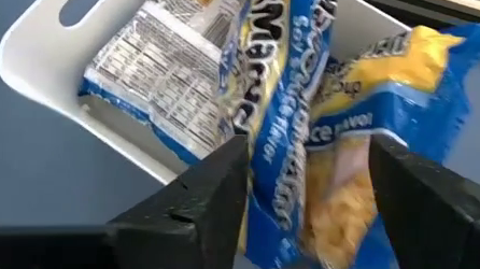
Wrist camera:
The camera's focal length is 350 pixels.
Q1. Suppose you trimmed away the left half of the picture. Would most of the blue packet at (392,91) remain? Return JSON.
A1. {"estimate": "yes"}

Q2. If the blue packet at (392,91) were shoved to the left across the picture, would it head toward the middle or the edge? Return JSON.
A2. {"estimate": "the middle"}

